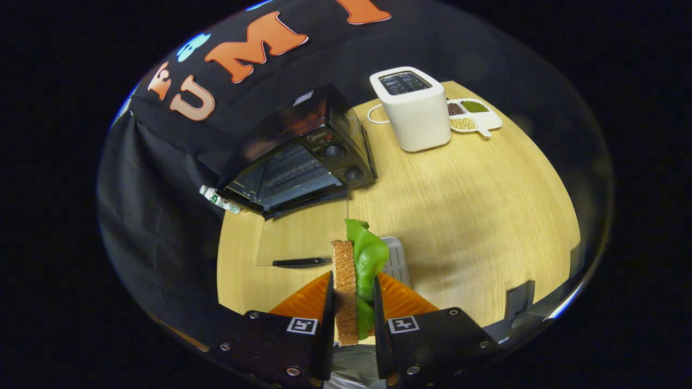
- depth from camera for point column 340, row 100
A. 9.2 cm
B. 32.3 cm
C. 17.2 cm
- B
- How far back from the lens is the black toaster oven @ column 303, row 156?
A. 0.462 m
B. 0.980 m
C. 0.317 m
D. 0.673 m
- A
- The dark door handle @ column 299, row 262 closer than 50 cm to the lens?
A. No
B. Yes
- B
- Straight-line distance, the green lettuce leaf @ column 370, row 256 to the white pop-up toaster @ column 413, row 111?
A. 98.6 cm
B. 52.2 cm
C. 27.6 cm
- C
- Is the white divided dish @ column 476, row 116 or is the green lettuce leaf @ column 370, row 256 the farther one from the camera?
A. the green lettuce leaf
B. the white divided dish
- B
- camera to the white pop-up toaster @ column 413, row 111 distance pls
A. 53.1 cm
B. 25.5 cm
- B
